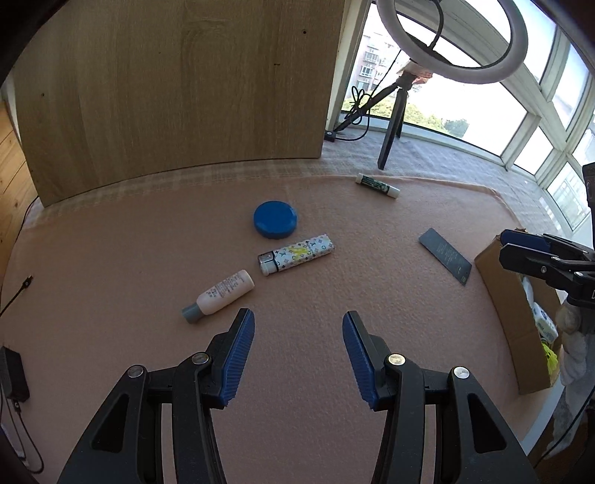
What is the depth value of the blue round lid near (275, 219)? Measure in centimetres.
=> Around 25.6 cm.
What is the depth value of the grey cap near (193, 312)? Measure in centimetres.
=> Around 18.1 cm.
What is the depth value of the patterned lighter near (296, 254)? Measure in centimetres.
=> Around 23.6 cm.
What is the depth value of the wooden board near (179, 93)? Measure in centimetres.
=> Around 21.8 cm.
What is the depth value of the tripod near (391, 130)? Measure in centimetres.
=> Around 34.1 cm.
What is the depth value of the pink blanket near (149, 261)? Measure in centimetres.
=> Around 21.5 cm.
